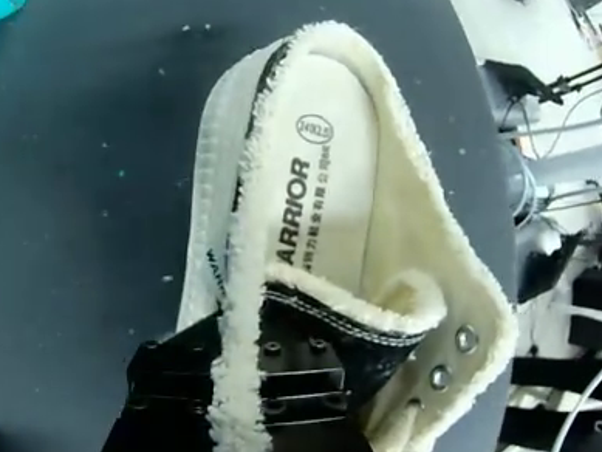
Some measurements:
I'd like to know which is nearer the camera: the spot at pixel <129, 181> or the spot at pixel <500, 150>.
spot at pixel <129, 181>
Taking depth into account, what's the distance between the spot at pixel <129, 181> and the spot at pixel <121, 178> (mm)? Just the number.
5
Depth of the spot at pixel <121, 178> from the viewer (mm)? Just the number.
174
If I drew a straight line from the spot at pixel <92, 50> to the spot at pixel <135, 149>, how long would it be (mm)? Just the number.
83
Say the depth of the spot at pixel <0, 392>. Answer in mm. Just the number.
137
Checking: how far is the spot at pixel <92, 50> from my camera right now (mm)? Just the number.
165
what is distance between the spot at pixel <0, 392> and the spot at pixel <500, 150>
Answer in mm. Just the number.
482
